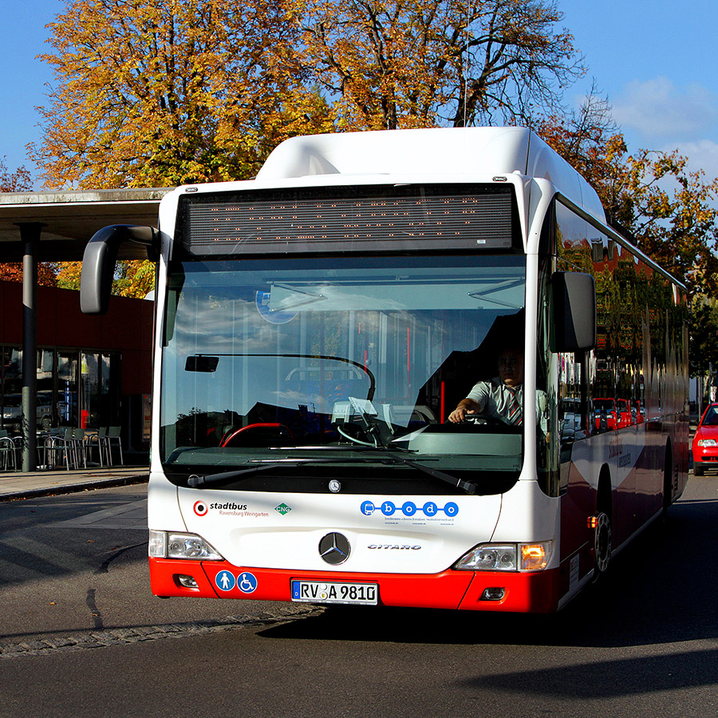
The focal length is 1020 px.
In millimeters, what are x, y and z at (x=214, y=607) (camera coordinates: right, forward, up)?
(-1102, 7758, -1890)

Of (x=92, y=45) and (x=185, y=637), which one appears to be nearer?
(x=185, y=637)

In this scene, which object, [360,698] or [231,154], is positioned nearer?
[360,698]

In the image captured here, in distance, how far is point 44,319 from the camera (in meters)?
22.9

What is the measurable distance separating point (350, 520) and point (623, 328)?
13.2 feet

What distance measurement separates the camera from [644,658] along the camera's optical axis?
6227 millimetres

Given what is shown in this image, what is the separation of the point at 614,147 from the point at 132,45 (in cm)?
1552

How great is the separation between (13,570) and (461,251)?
5756 mm

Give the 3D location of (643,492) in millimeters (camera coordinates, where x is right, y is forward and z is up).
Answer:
(2846, 10203, -1337)

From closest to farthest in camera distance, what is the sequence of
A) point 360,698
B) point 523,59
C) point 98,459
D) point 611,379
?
point 360,698 → point 611,379 → point 98,459 → point 523,59

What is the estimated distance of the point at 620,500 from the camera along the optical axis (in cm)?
864

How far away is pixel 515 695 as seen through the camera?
17.6 ft

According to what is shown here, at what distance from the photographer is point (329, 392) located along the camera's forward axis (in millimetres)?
6070

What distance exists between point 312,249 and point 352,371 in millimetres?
820

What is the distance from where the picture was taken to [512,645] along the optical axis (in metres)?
6.57

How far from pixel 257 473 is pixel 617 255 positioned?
13.8ft

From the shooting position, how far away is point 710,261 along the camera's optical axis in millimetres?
35719

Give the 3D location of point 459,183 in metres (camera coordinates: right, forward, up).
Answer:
(0.61, 6.22, 1.07)

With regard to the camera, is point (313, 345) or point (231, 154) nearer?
point (313, 345)

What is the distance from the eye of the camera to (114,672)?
583cm

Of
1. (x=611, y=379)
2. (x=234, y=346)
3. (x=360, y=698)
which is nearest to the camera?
(x=360, y=698)

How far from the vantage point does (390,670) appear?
5.84 metres

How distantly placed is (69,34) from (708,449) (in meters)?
20.0
